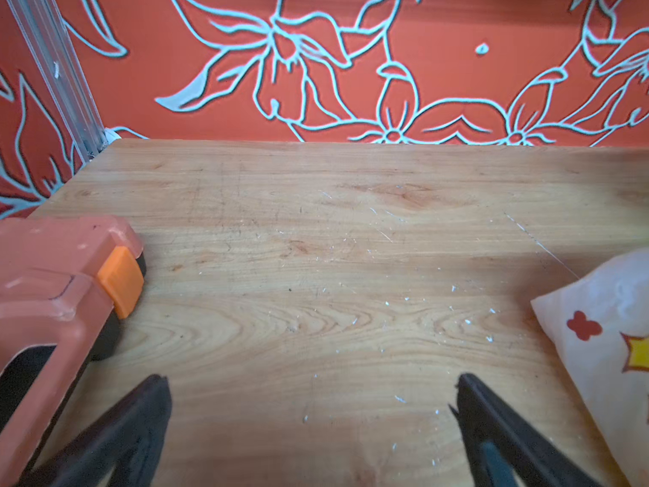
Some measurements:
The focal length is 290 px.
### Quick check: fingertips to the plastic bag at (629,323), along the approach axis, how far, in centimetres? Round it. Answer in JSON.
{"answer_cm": 5}

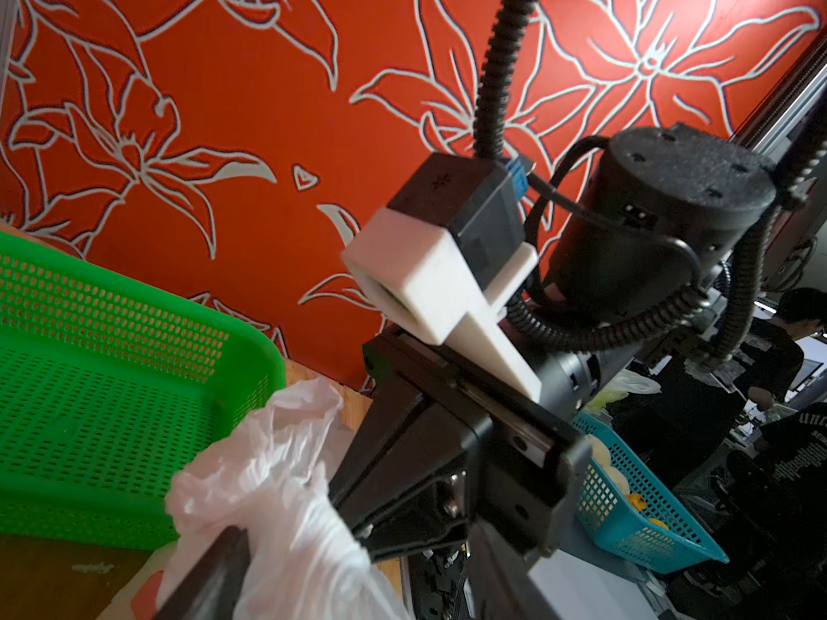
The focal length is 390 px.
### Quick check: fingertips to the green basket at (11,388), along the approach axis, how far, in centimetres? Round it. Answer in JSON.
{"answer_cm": 25}

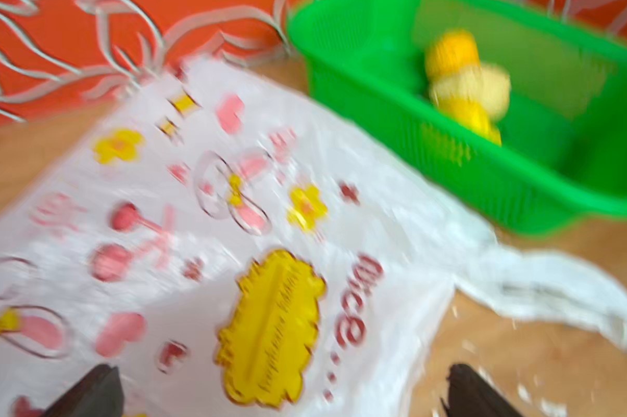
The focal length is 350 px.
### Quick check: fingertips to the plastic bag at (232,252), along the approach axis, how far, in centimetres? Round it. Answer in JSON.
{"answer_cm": 15}

